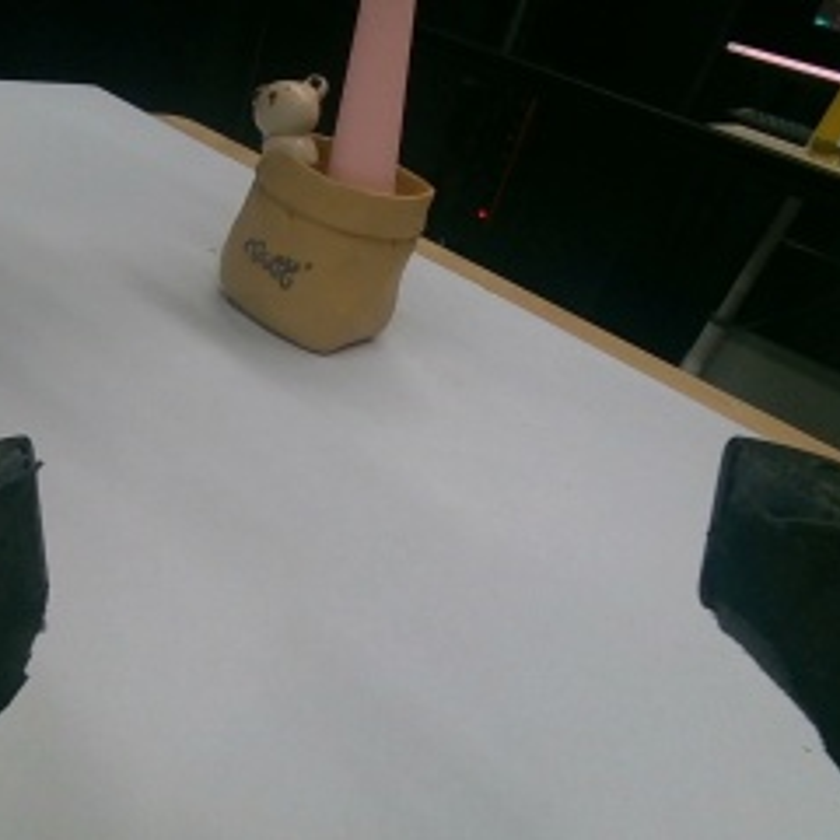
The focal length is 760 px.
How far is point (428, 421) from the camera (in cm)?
32.1
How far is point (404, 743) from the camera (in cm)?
18.4
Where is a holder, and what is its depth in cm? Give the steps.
Position in the image: (320, 246)
Endpoints: (241, 218), (399, 275)
Apparent size = √((399 - 241)² + (275 - 218)²) = 168 px
Actual size ≈ 7.5 cm
Depth = focal length · actual size / apparent size = 760 · 7.5 / 168 = 33.9 cm
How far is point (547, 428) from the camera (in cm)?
34.3
